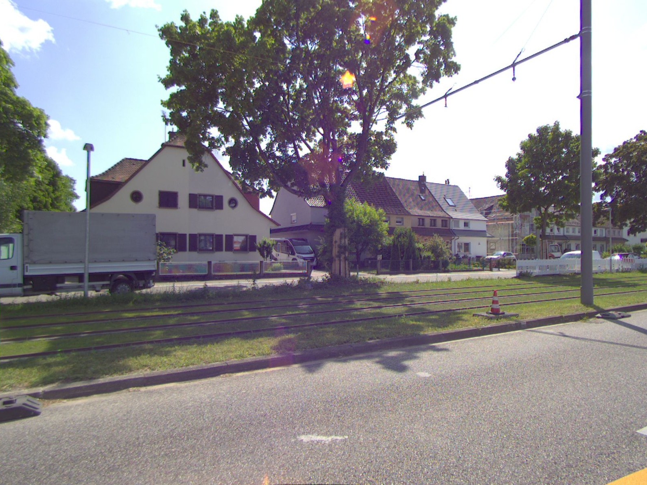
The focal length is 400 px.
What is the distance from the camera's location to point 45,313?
956cm

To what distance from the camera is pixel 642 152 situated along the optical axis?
1376 inches

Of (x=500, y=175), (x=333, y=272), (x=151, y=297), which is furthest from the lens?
(x=500, y=175)

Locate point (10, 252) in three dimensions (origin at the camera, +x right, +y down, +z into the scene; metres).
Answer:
(-9.35, 0.28, 11.75)

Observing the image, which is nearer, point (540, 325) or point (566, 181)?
point (540, 325)

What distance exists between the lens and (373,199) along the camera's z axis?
4367 cm

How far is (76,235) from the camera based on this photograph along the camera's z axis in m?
12.6

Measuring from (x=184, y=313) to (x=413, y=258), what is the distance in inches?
943

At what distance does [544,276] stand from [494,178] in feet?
27.4

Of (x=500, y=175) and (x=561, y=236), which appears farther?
(x=561, y=236)

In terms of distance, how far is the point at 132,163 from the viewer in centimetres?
2914

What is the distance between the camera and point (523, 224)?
177ft

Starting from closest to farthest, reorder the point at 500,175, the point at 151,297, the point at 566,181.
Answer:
the point at 151,297, the point at 566,181, the point at 500,175

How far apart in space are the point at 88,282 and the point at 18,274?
6.25ft

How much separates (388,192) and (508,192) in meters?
19.7

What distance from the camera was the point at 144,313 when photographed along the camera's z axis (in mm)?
9582

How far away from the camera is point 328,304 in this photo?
36.7 feet

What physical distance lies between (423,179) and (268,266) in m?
29.5

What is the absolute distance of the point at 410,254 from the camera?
31105 millimetres

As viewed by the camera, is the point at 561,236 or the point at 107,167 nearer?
the point at 107,167

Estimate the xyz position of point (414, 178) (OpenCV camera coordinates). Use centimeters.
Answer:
(1157, -785, 5110)

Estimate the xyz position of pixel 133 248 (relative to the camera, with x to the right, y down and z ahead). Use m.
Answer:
(-6.44, 0.20, 13.41)

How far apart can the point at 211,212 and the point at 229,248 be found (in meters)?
2.84
